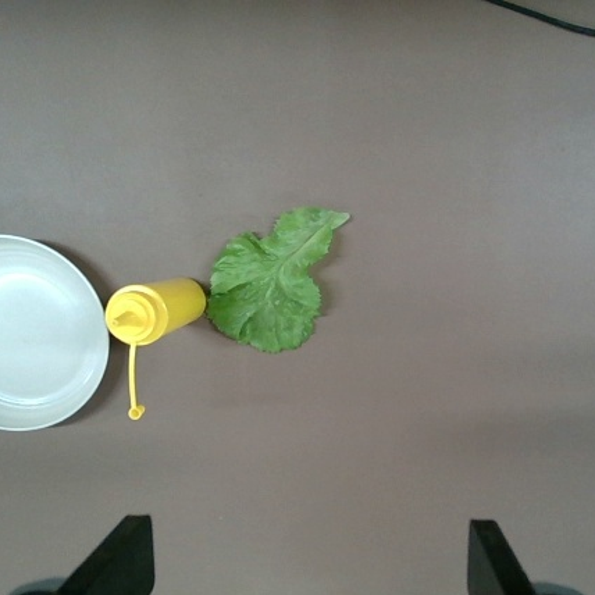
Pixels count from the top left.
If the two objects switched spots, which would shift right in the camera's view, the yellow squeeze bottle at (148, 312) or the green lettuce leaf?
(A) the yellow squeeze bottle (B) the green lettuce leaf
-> A
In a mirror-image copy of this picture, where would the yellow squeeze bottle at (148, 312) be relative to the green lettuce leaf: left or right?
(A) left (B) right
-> B
